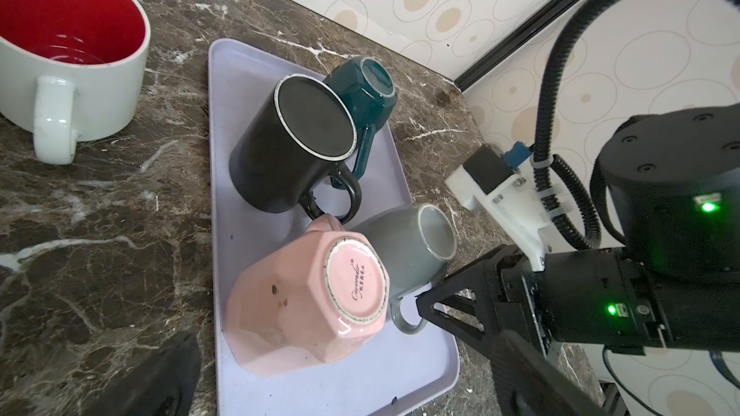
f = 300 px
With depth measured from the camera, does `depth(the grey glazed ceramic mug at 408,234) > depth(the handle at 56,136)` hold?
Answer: yes
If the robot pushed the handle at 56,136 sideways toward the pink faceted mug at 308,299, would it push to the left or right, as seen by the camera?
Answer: right
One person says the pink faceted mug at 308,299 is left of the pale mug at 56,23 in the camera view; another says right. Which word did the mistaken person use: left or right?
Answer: left
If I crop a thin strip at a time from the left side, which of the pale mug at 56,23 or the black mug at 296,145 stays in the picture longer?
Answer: the black mug
